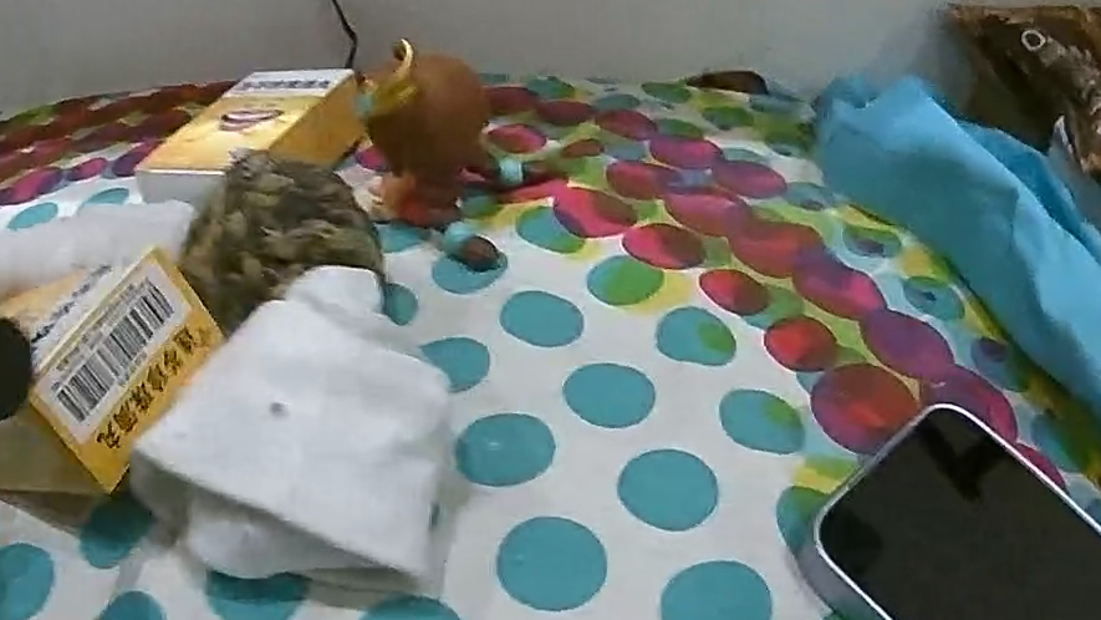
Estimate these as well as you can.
### After a horizontal flip (left swapped with right), which half of the image would the phone be in, left or right?
left

### Does a leftward nudge carry the phone toward the centre or away from the centre of the image?
toward the centre

